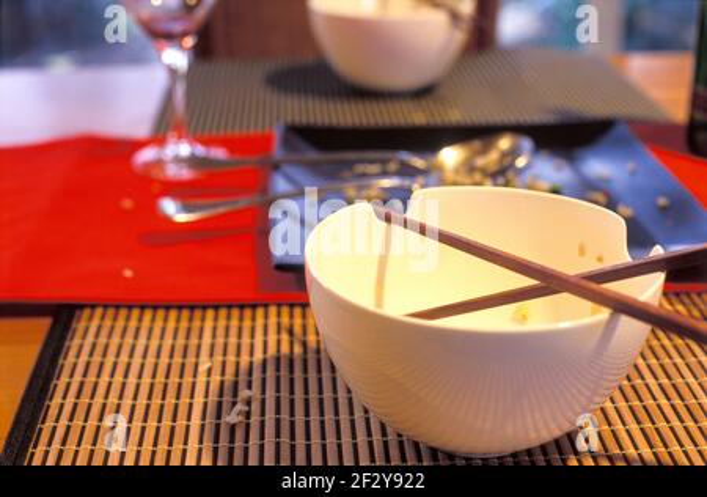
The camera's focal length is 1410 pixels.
Determine whether the white ceramic bowl near <479, 348> is narrower than 10 cm.
1: No
2: Yes
1

How far back from the lens is the white ceramic bowl near <479, 348>?
1: 98.7 cm
2: 169.3 cm
3: 57.6 cm
3

I want to know how far the bowl rim near <484, 327> is from the camera.
1: 17.8 cm
2: 103.4 cm
3: 32.0 cm
4: 57.5 cm
4

What's the overall length of the bowl rim near <484, 327>?
1: 14.5 cm
2: 7.6 cm
3: 4.0 cm
4: 2.1 cm
1

